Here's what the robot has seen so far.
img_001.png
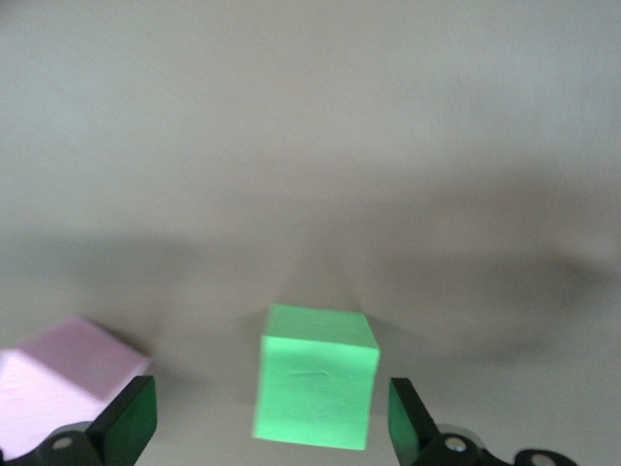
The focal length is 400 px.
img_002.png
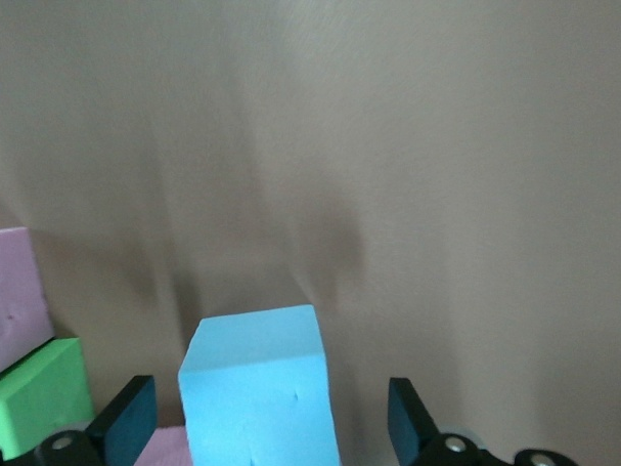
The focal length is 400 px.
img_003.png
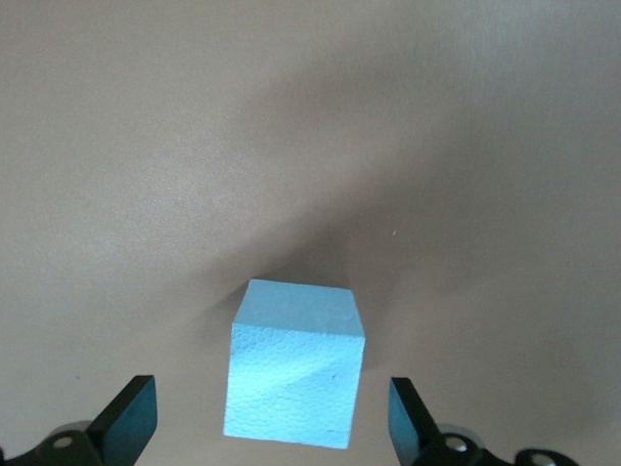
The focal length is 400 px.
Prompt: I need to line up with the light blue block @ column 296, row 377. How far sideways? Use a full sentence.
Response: The left/right displacement of the light blue block @ column 296, row 377 relative to the tool tip is 0.4 inches to the right.

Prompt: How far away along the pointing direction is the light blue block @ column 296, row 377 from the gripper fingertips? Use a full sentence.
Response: The gripper's remaining advance to be level with the light blue block @ column 296, row 377 is 0.6 inches.

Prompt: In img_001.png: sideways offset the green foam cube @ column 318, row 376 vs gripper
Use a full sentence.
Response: The lateral move that lines the hand up with the green foam cube @ column 318, row 376 is 0.9 inches to the right.

